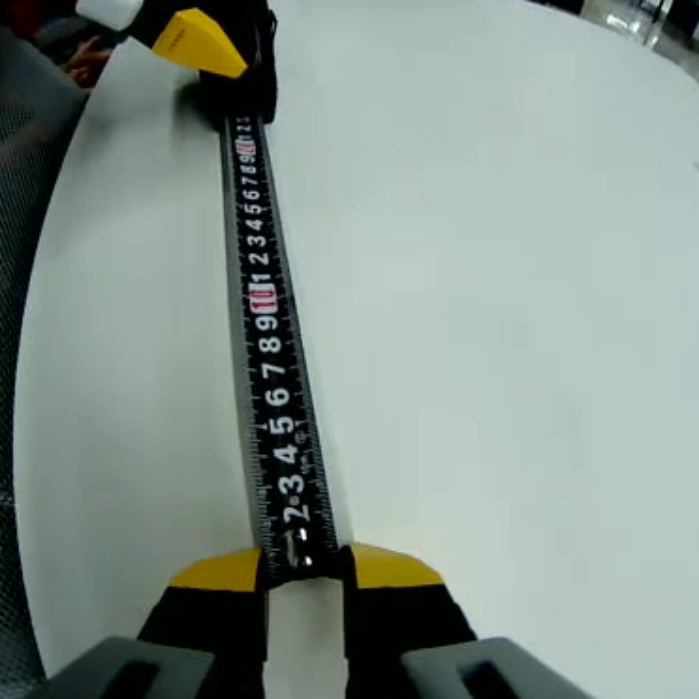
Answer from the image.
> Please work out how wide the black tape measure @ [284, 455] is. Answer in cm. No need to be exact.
2
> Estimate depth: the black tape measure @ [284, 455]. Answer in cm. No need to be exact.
12
